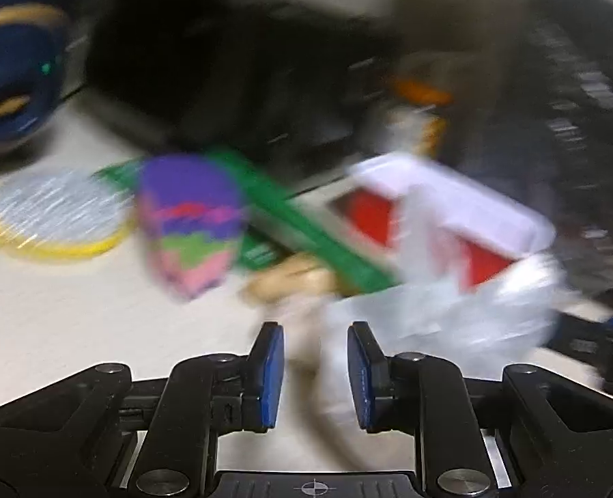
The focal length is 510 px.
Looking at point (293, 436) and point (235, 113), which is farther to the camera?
point (235, 113)

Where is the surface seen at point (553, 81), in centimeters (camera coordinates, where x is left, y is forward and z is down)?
(-22.1, 40.1, -14.6)

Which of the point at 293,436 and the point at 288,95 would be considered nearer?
the point at 293,436

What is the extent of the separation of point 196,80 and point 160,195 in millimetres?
125

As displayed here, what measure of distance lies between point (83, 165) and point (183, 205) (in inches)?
6.20

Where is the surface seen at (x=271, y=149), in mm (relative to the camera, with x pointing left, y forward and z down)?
(29, 415, -81)

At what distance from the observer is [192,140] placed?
16.45 inches

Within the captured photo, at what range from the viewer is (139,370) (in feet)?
0.81

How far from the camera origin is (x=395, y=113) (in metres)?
0.55

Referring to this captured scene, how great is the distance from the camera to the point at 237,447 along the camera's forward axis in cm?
22.1

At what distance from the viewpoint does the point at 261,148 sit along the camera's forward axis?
0.41 meters

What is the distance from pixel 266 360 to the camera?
0.11m

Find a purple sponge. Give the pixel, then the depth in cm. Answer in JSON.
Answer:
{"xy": [187, 225], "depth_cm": 31.2}

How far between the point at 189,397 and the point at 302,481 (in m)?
0.03

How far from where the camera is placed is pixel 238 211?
0.33 meters

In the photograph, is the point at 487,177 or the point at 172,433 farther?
the point at 487,177

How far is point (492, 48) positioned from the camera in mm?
452

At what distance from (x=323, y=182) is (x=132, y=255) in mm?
229
